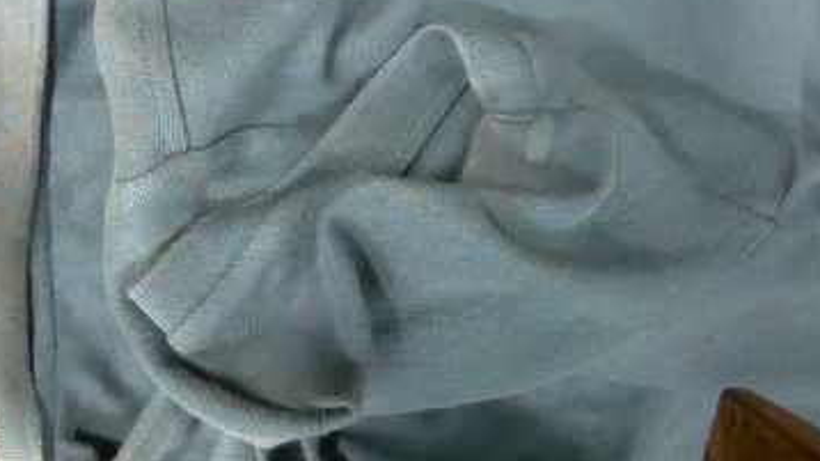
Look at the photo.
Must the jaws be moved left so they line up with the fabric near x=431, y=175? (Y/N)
N.
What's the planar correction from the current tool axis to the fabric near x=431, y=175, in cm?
Right 3 cm and down 4 cm.
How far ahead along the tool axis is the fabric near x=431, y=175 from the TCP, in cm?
Approx. 14 cm.
